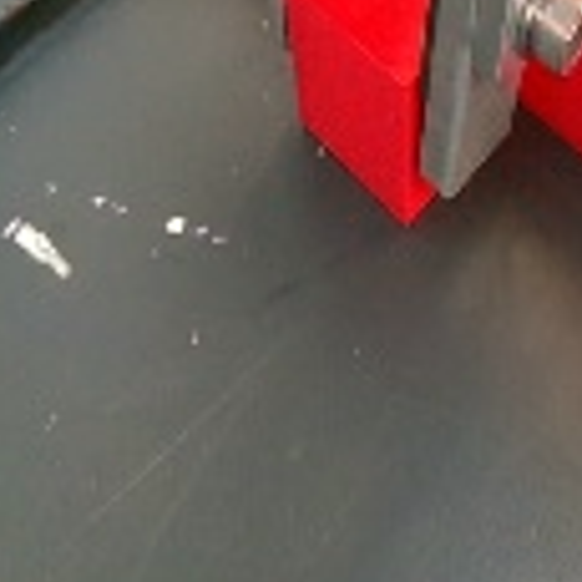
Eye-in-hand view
Depth difference? point (316, 139) vs. point (407, 346).
~0.9 inches

What distance separates point (255, 331) from the camera?
~5.7 inches

Find out if point (427, 387) is farther than 10 inches from the camera
no

Estimate the distance between the camera and point (169, 204).
~6.3 inches

At what distance from the camera does point (37, 513) appear?
~5.3 inches

